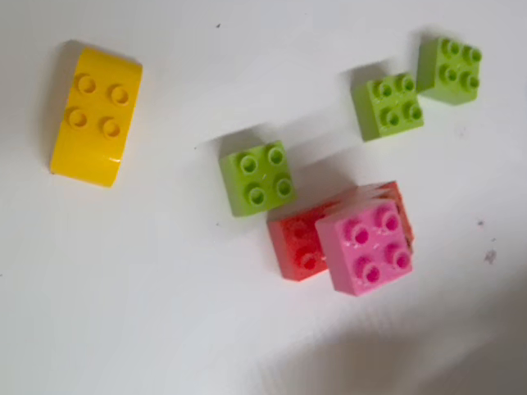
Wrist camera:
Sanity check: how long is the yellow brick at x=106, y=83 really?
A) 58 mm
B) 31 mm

A

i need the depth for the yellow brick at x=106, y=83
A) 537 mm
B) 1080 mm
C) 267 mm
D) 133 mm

C

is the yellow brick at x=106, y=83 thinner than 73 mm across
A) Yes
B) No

A

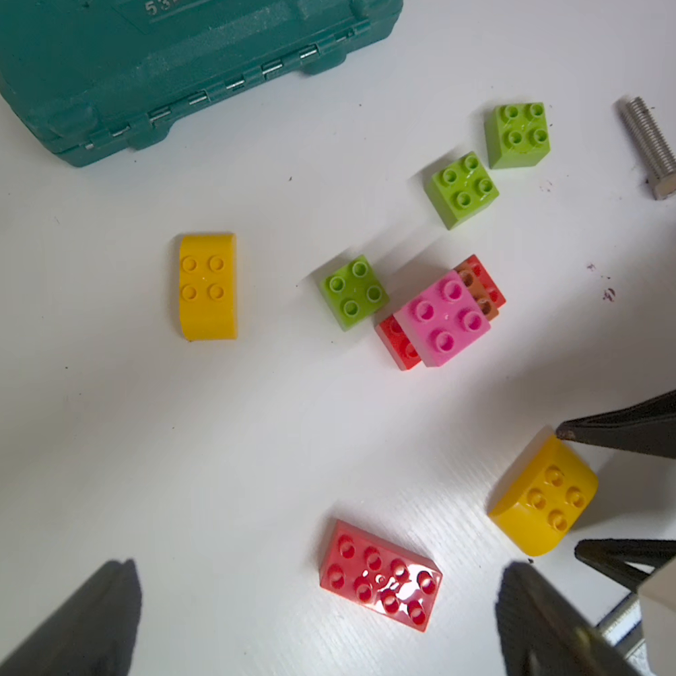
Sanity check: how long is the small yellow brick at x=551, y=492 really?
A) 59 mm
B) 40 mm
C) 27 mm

A

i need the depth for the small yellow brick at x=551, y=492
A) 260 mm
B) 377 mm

A

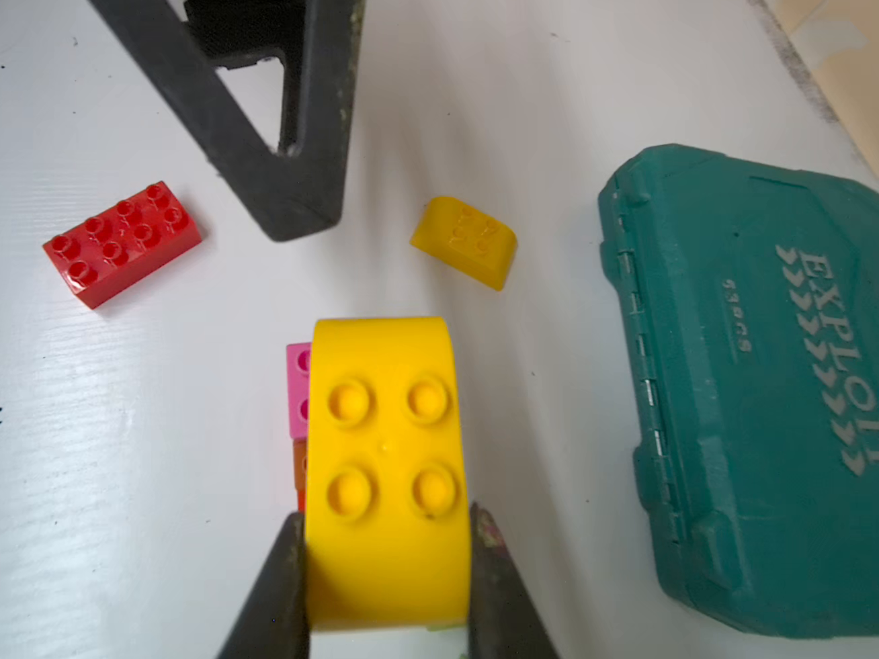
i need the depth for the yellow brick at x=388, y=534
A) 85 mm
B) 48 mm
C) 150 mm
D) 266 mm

A

